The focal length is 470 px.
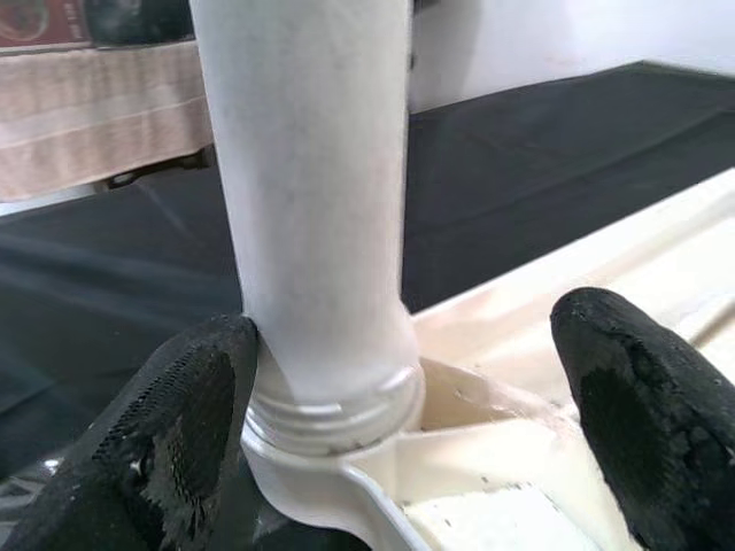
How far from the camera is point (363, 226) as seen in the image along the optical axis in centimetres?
8.6

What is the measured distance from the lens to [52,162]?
604 millimetres

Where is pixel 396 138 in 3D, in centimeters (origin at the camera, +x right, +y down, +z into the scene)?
(0.5, -2.4, 8.3)

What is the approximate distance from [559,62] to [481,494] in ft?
2.88

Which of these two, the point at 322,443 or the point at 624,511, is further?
the point at 322,443

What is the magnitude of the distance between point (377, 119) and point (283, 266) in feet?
0.11

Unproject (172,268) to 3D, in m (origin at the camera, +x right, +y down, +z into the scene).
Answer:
(-0.119, -0.002, 0.281)

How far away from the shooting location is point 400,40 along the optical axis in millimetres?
74

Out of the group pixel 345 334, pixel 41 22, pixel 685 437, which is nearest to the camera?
pixel 685 437

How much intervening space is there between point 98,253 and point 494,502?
0.27 m

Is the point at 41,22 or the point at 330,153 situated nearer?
the point at 330,153

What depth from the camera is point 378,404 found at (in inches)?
4.20

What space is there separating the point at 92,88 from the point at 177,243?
1.390 ft

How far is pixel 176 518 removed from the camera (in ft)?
0.21

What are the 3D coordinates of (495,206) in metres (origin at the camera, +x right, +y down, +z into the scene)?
(0.097, -0.050, 0.355)

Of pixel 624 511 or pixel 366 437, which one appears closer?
pixel 624 511

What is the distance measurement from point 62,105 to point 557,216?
0.60 meters

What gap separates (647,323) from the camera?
76 millimetres

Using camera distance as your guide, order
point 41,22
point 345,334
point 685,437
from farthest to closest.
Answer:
point 41,22 > point 345,334 > point 685,437

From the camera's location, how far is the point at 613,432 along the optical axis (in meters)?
0.07

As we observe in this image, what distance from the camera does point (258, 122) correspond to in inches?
2.97

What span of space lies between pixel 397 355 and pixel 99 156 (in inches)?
26.47

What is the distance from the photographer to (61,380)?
21.0 centimetres
